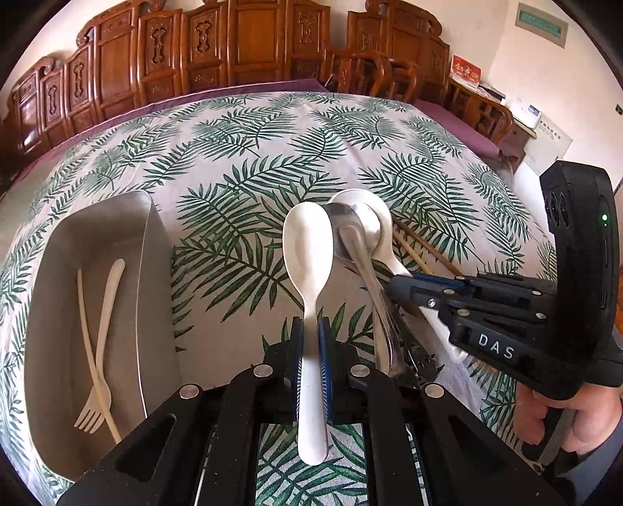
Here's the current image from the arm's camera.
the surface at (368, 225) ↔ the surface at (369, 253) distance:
2.4cm
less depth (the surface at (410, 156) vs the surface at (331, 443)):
the surface at (331, 443)
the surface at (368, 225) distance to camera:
19.6cm
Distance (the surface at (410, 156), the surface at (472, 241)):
17.1cm
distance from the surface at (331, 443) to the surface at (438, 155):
44.0cm
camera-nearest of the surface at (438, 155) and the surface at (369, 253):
the surface at (369, 253)
